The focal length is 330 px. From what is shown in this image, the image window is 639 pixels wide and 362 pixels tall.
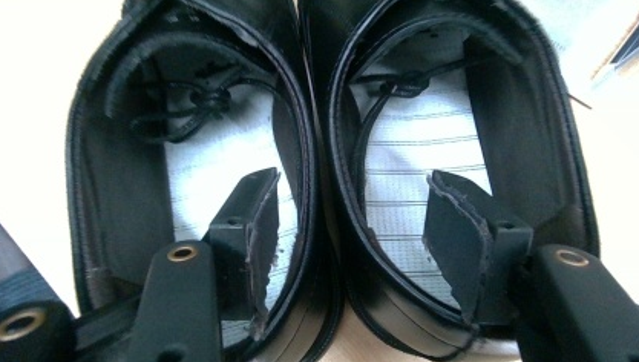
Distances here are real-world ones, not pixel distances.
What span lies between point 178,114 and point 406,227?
14.2 centimetres

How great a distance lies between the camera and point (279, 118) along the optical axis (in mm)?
195

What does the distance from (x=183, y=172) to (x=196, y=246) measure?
0.438 feet

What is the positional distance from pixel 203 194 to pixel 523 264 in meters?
0.160

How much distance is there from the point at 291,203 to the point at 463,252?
0.109 m

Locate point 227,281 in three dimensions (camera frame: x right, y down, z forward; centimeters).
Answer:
(-2.1, 2.3, 7.6)

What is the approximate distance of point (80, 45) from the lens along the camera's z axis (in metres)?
0.227

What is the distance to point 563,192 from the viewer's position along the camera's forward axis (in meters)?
0.121

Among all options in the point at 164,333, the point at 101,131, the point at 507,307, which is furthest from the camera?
the point at 101,131

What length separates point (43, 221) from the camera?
0.618ft

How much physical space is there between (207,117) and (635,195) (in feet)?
0.797

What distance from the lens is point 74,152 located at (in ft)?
0.413

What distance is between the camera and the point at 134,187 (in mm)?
154

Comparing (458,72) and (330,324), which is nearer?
(330,324)

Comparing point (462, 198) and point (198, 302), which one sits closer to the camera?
point (198, 302)

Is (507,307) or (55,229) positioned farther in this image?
(55,229)

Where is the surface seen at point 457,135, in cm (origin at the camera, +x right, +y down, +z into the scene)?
(8.2, -2.7, 19.6)

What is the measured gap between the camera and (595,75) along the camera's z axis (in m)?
0.203

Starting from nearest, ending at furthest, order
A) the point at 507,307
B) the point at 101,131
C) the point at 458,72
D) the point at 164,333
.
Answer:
the point at 164,333, the point at 507,307, the point at 101,131, the point at 458,72

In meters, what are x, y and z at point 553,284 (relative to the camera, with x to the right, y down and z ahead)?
(0.043, 0.019, 0.060)

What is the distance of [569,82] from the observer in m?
0.203

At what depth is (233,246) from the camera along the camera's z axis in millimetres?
74

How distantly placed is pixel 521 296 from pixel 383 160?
12.9 cm
